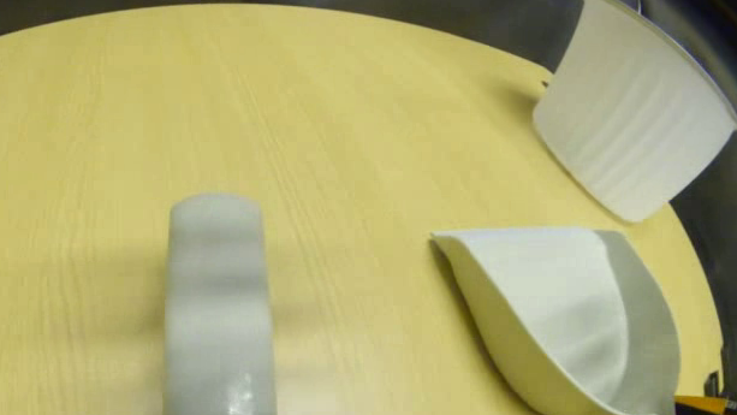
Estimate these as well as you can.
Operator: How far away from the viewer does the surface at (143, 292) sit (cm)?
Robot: 14.7 cm
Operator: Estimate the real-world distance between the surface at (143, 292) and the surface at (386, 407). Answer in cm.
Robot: 12.9 cm
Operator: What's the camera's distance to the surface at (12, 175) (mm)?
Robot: 162 mm
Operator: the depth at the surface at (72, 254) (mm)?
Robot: 146 mm
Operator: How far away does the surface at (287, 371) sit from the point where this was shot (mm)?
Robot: 149 mm
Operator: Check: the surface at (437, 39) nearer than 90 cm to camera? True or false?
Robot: True
